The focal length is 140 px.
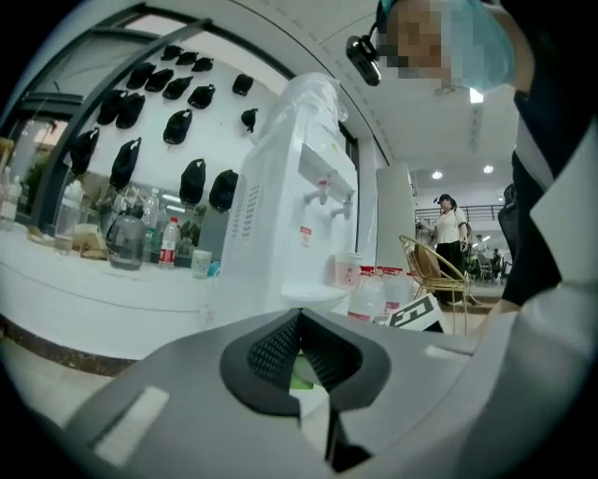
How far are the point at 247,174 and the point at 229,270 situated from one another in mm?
264

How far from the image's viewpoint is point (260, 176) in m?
0.29

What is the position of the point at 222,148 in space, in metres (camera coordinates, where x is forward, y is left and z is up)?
(0.731, 0.476, 0.571)

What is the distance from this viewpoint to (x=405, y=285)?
39.29 inches

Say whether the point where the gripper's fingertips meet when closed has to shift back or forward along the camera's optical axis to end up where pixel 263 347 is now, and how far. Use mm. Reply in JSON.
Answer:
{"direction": "back", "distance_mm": 51}

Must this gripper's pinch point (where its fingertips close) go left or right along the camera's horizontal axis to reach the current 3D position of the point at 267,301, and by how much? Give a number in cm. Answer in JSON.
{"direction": "left", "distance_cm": 5.4}

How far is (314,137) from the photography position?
0.27 m

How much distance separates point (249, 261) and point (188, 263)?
0.57m

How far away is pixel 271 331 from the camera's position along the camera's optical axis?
0.07 m

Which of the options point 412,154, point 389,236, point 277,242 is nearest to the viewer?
point 277,242

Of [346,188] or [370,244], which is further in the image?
[370,244]

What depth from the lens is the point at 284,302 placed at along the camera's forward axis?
8.41 inches

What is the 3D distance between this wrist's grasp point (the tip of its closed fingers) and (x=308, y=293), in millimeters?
142

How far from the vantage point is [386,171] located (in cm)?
158.7

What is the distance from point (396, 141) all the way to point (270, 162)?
3203mm

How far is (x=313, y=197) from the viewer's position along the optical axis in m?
0.30

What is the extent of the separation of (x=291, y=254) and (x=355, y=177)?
341 mm

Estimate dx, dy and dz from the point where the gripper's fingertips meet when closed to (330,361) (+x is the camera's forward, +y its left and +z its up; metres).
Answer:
(-0.044, -0.010, -0.018)

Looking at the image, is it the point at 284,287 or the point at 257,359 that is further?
the point at 284,287

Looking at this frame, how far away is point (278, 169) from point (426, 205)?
5.33 metres

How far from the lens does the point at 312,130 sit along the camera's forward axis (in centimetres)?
26.5

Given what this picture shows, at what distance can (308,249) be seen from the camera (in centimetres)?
30.2

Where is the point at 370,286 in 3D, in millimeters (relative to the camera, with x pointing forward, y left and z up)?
(722, -404, -268)

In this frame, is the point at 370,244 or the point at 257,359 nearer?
the point at 257,359

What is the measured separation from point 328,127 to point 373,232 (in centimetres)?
147.3

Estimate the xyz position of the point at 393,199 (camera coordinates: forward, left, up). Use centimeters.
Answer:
(147.4, -114.2, 47.5)

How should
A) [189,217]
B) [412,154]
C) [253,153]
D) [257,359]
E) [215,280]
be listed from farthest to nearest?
[412,154] → [189,217] → [215,280] → [253,153] → [257,359]
